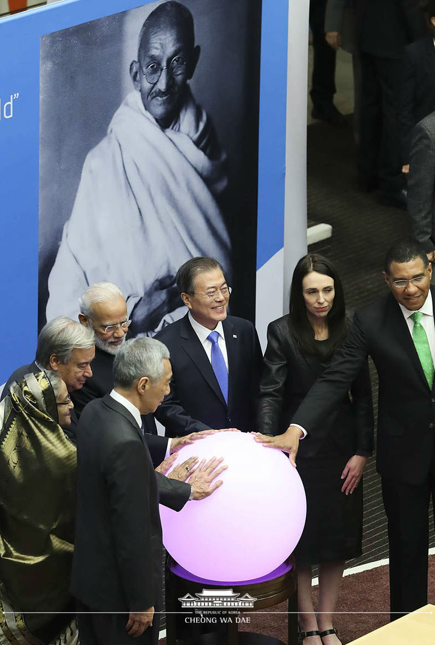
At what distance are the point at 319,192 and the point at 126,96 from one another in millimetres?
8255

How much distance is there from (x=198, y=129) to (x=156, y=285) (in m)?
0.80

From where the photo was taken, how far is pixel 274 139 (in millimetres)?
10687

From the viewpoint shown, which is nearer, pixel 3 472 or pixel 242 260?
pixel 3 472

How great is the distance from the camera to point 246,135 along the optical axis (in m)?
10.6

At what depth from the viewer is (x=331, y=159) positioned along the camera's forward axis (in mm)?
19046

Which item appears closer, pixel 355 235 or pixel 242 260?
pixel 242 260

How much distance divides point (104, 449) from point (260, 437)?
36.5 inches

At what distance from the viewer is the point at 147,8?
969 centimetres

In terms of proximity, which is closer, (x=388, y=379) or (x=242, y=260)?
(x=388, y=379)

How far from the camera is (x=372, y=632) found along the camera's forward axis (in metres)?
6.70

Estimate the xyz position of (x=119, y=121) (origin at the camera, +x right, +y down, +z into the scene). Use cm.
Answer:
(-45, -93, 991)

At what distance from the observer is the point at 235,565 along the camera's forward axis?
23.0ft

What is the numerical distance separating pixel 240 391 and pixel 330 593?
0.91 metres

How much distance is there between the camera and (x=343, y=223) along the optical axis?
17202 millimetres

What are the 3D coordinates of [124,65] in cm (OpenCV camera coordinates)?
(-43, -117, 979)

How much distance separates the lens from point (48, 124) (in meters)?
9.34

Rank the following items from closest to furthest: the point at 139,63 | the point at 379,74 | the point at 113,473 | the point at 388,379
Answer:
1. the point at 113,473
2. the point at 388,379
3. the point at 139,63
4. the point at 379,74

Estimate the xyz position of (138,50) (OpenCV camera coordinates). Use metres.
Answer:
(-0.36, -1.25, 9.82)

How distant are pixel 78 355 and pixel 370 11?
887 cm

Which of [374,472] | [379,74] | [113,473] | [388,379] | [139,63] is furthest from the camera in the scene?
[379,74]

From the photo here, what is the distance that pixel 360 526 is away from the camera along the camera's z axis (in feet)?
28.9

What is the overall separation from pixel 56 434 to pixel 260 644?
1.83 metres
